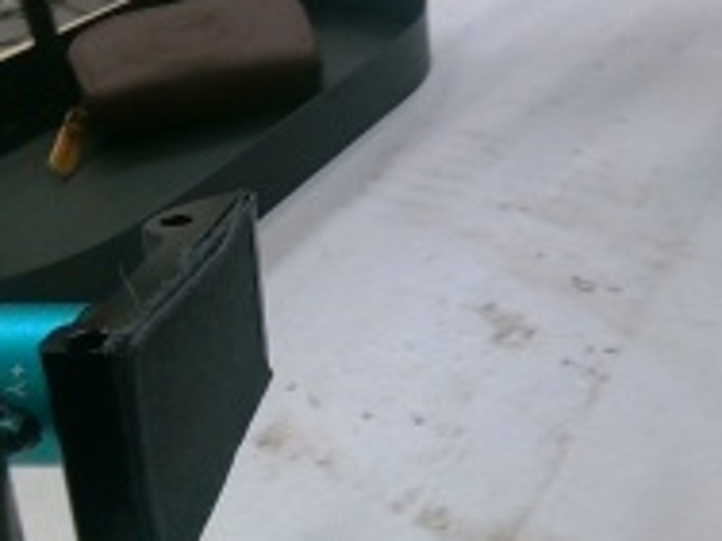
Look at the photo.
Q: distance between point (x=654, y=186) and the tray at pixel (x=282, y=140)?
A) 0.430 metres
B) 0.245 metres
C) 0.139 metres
C
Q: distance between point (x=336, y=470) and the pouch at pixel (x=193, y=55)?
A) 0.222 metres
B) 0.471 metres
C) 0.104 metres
A
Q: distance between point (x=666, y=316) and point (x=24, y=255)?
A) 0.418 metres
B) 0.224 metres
B
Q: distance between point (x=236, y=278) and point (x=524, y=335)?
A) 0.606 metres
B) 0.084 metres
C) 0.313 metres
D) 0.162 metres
D
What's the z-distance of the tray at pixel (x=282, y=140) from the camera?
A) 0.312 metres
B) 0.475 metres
A
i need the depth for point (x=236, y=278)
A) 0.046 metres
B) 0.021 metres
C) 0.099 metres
C
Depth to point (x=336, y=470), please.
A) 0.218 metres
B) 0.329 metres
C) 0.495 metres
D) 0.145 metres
A
